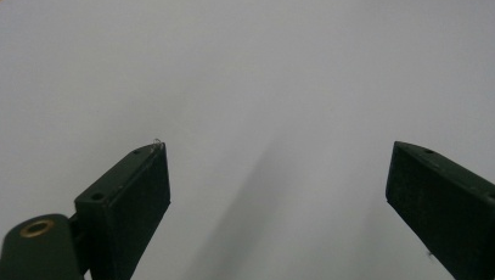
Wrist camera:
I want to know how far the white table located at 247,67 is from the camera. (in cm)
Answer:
21.1 cm
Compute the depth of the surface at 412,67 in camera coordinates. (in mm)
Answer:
201 mm
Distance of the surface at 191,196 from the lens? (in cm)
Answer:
16.8 cm
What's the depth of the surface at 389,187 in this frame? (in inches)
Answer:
3.9 in
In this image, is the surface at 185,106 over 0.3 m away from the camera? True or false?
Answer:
False
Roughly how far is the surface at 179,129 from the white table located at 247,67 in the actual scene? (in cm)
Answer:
7.3 cm
